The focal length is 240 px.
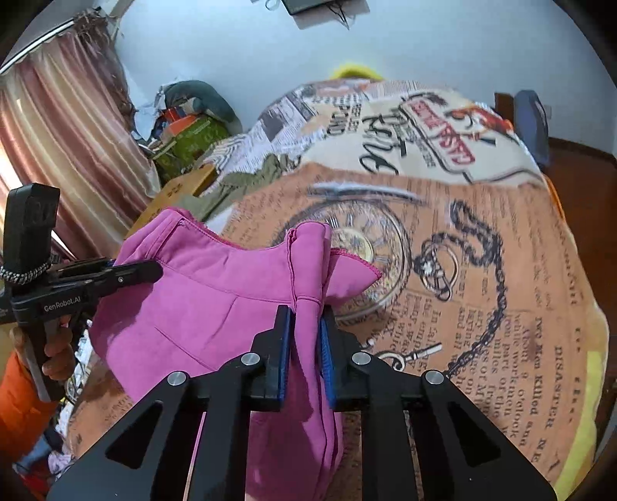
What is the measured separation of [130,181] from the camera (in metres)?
1.35

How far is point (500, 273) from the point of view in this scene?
15.4 centimetres

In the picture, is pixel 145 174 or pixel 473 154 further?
pixel 145 174

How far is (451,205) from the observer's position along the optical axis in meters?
0.21

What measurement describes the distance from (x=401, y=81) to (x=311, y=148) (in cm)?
39.3

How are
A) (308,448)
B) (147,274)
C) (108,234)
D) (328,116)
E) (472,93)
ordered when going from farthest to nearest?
(108,234)
(472,93)
(328,116)
(147,274)
(308,448)

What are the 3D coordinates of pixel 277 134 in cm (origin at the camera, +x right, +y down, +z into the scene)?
(-6.1, -31.6, 56.1)

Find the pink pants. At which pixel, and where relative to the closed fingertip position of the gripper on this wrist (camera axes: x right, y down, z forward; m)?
(216,293), offset (-0.061, -0.009, 0.031)

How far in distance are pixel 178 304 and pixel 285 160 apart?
38.8 cm

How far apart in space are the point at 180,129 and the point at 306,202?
150.5 centimetres

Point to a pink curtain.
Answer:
[66, 128]

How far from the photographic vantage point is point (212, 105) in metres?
1.33

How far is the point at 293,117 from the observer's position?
54.5 centimetres

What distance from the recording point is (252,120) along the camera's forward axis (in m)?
1.50

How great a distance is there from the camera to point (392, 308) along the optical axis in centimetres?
17.5

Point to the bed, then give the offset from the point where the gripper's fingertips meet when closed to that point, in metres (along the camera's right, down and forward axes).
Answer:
(482, 270), offset (0.158, -0.024, 0.035)

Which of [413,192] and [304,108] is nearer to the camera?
[413,192]

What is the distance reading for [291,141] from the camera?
20.76 inches

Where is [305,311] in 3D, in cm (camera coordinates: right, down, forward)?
(0.2, 2.7, 11.4)

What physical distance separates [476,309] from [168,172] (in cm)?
188.9
